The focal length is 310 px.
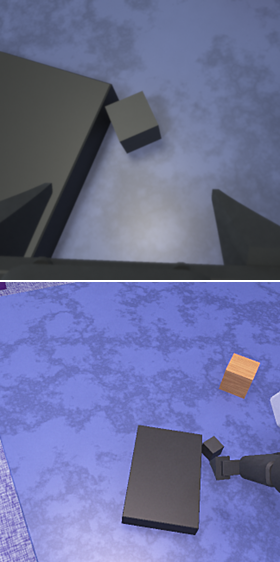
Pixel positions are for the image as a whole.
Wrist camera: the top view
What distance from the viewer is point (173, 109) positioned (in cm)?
20.3

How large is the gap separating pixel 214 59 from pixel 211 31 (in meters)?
0.02

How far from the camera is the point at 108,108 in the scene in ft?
0.60

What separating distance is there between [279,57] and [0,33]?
0.20 metres

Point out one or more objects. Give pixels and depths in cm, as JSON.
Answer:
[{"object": "box", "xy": [31, 135], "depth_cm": 18.2}, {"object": "cube", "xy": [133, 121], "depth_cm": 17.8}]

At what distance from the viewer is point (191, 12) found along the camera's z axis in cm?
22.5

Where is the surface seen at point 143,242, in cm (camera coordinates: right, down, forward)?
(0.2, 5.8, 17.9)

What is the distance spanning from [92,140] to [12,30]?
0.12 m

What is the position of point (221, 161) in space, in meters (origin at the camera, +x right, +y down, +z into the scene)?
(0.049, 0.013, 0.188)

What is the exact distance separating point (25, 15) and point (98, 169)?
0.14 metres

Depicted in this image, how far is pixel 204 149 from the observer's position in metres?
0.19

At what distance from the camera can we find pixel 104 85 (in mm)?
186

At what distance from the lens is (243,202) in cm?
17.8

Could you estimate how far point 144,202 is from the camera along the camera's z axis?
186 mm

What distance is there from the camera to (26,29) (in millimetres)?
241
